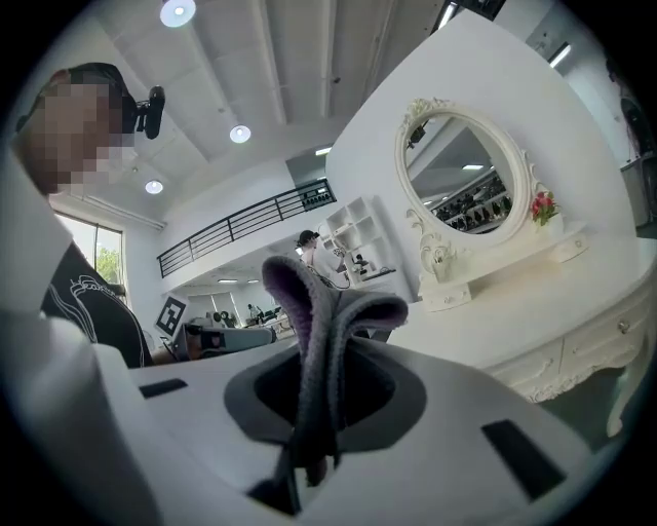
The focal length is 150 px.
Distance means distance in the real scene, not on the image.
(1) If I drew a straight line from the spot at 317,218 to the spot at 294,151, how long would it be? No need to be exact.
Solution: Just about 2.4 metres.
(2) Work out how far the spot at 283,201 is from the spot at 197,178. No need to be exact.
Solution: About 3.2 metres.
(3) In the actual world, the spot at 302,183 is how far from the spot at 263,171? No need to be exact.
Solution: My estimate is 1.3 metres.
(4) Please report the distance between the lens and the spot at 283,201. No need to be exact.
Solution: Roughly 4.1 metres from the viewpoint.
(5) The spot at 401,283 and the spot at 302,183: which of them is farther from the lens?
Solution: The spot at 302,183 is more distant.
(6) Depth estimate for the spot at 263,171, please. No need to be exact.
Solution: Approximately 4.1 metres.
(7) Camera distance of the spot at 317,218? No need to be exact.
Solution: 4.1 metres.
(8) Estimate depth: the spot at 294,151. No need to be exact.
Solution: Somewhere near 4.2 metres.
